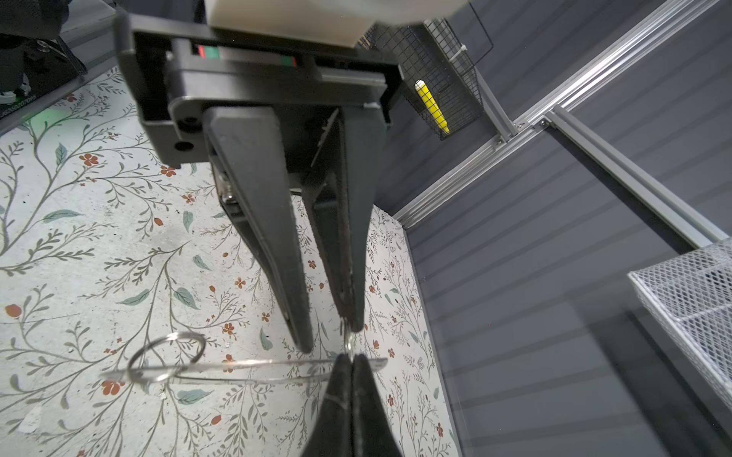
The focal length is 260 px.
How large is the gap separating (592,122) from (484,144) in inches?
8.59

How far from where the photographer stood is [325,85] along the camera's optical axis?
97mm

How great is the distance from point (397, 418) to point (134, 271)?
0.409m

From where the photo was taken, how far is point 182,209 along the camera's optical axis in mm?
346

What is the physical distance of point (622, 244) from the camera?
440 millimetres

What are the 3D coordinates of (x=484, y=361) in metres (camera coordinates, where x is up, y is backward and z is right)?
(-0.268, -0.526, 0.272)

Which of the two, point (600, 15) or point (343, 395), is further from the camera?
point (600, 15)

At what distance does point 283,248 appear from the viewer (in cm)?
8.6

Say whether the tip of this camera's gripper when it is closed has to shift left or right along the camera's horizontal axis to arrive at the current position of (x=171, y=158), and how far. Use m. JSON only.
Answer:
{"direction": "left", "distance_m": 0.080}

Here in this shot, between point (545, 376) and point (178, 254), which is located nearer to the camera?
point (178, 254)

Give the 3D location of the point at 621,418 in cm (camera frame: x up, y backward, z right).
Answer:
(-26.2, -36.6, 38.3)

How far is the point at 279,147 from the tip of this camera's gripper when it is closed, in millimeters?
78

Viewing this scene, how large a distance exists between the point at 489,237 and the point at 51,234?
735 millimetres

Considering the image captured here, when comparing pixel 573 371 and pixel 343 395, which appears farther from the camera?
pixel 573 371

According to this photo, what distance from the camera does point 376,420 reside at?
0.209 feet

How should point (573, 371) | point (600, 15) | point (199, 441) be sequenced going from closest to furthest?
point (199, 441) → point (573, 371) → point (600, 15)

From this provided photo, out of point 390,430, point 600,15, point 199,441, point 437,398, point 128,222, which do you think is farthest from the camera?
point 600,15

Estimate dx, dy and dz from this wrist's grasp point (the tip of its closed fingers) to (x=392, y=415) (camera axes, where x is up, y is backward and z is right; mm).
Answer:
(-233, -308, 64)

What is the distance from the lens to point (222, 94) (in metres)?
0.078

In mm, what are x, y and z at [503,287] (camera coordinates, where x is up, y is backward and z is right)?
(-134, -559, 329)

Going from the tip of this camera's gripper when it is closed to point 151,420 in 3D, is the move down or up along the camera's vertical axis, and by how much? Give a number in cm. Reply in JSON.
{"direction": "down", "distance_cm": 11.2}

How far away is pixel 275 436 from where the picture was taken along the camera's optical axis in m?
0.280

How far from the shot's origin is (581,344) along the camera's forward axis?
16.86 inches

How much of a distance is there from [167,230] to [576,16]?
32.55 inches

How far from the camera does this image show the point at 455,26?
0.511 metres

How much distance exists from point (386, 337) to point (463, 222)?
0.386 metres

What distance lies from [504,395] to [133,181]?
67.6cm
